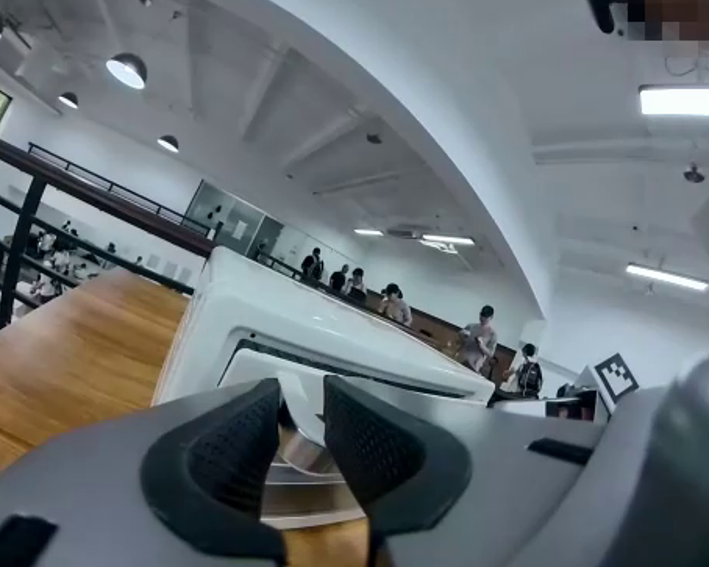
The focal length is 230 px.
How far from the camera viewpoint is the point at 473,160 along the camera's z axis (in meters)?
1.76

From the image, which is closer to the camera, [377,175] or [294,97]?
[294,97]

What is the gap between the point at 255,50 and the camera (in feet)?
7.07

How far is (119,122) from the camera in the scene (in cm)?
263.4

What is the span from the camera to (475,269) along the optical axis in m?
5.29

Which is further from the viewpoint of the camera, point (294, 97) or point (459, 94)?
point (294, 97)

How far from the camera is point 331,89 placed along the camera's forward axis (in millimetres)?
2704

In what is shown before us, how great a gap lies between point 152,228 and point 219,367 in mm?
939

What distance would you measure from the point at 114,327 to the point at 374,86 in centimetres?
160.0

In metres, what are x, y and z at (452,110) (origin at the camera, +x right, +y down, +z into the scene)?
(0.804, -1.271, 1.531)

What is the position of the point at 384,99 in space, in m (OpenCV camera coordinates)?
(0.235, -1.088, 1.204)

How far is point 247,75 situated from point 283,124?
1202mm

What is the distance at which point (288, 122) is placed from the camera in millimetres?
3738

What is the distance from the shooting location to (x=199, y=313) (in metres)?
0.12

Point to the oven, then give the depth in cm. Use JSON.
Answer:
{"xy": [314, 327], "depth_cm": 15.4}

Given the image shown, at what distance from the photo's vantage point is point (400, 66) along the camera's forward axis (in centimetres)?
116.2

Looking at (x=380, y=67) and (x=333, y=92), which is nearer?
(x=380, y=67)

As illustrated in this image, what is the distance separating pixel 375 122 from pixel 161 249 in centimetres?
482.7
